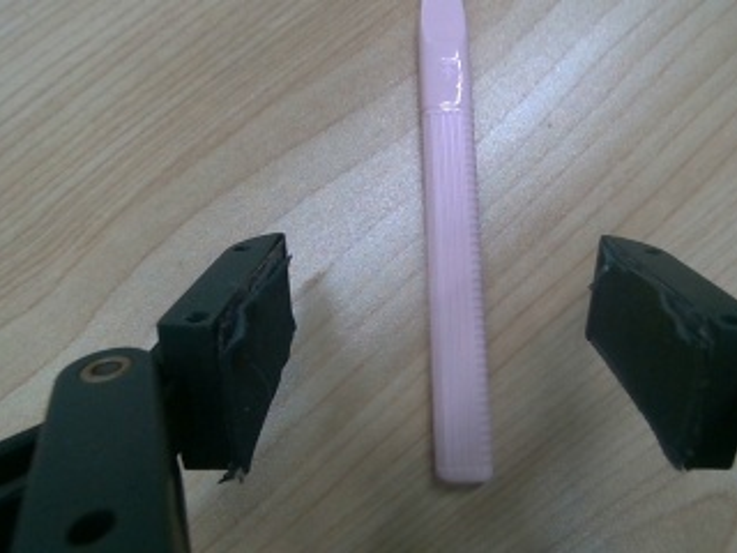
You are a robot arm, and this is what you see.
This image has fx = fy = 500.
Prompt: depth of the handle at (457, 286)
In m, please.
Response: 0.115

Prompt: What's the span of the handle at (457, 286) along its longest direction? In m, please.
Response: 0.085

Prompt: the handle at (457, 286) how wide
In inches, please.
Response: 0.4

